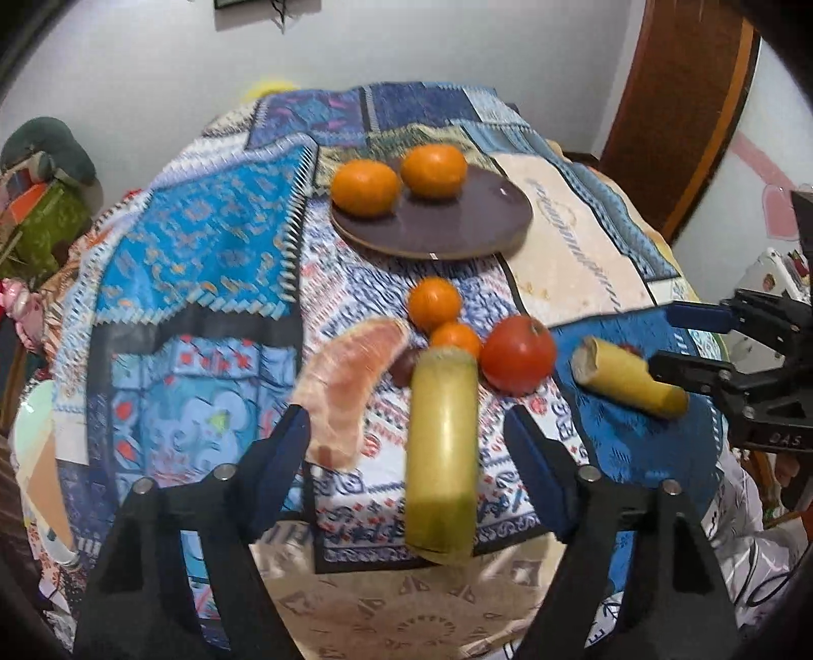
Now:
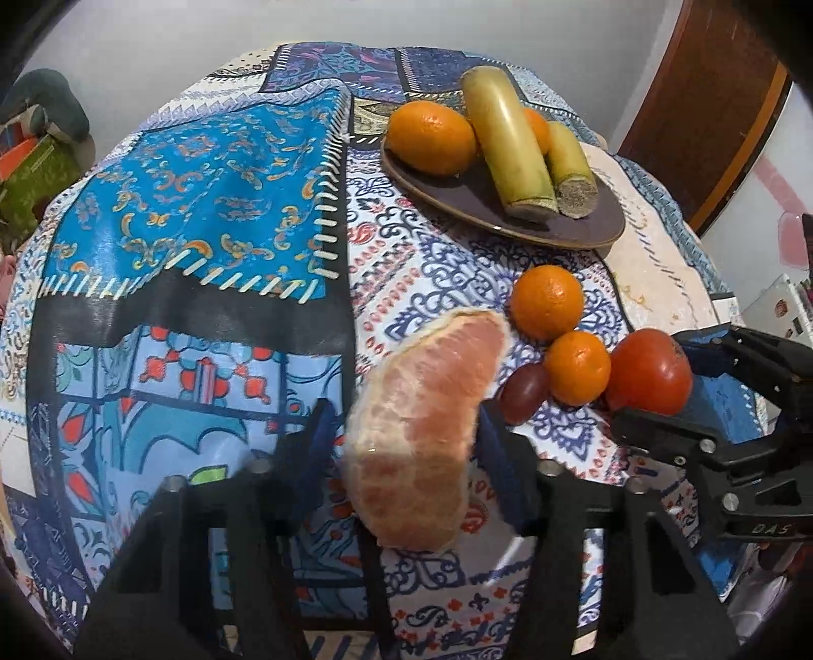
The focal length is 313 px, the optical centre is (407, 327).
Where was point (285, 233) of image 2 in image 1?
[263, 272]
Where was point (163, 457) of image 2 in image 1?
[192, 409]
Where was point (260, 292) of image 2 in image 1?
[249, 313]
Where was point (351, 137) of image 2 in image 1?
[312, 190]
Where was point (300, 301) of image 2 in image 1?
[272, 316]
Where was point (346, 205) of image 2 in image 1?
[302, 250]
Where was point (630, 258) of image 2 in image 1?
[542, 257]
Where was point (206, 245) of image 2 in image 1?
[212, 285]
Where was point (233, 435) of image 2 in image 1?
[232, 392]
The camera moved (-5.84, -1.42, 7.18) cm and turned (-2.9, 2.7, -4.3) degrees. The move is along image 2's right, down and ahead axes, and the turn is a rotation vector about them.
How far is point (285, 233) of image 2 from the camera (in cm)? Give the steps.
Same point in image 1: (263, 272)
Lens distortion: too large to triangulate
Depth ≈ 16.1 cm
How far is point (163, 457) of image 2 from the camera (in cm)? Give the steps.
Same point in image 1: (192, 409)
Lens distortion: too large to triangulate
Depth ≈ 8.1 cm
